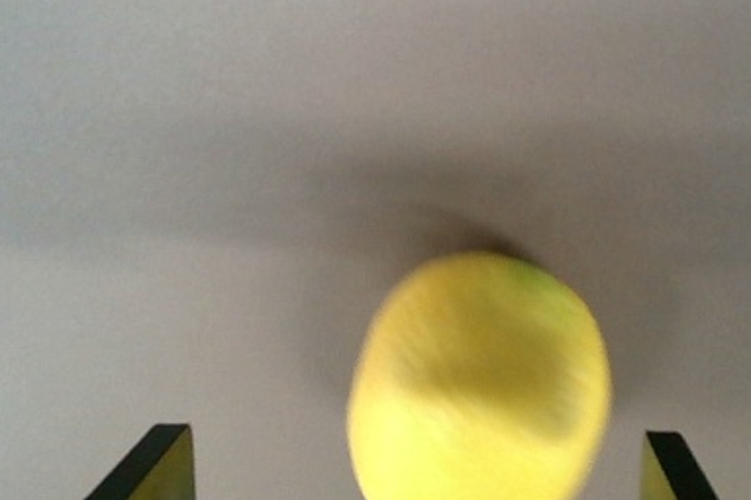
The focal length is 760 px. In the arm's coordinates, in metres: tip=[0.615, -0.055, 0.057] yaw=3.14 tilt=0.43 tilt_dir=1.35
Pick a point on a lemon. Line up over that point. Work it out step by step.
Lemon: pixel (481, 387)
Spot straight below the gripper: (422, 451)
Gap right in the picture: about 0.013 m
Gap up in the picture: about 0.014 m
Picture right, in the arm's axes = (cos(yaw), sin(yaw)) = (cos(3.14), sin(3.14)) = (-1.000, 0.002)
Picture up, in the arm's axes = (-sin(yaw), cos(yaw)) = (-0.002, -1.000)
Move = gap right * picture right + gap up * picture up = 0.013 * (-1.000, 0.002) + 0.014 * (-0.002, -1.000) = (-0.013, -0.014) m
Goal = tip + move = (0.615, -0.055) + (-0.013, -0.014) = (0.602, -0.069) m
Length of the move = sqrt((-0.013)^2 + (-0.014)^2) = 0.019 m
Lined up to begin with (within 0.02 m)? 0.019 < 0.02, so yes
